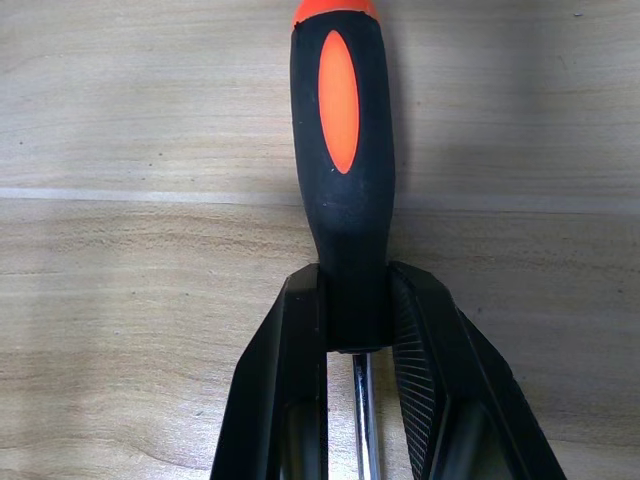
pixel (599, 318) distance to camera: 3.9 inches
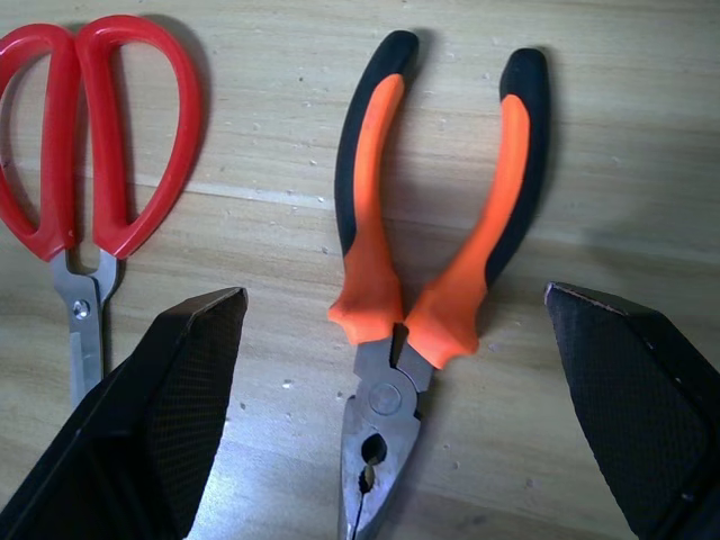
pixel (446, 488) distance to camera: 5.1 inches
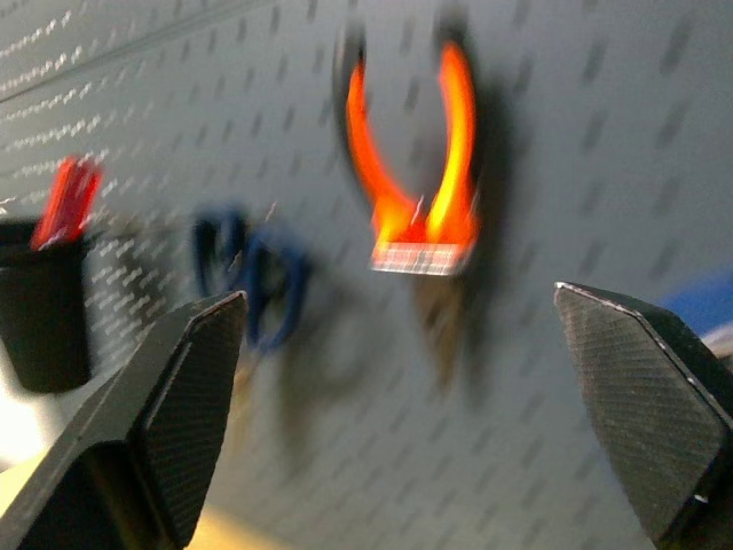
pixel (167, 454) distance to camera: 2.5 inches
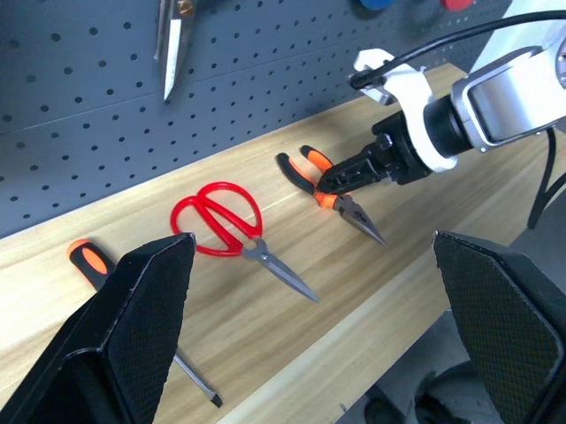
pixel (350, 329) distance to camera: 11.9 inches
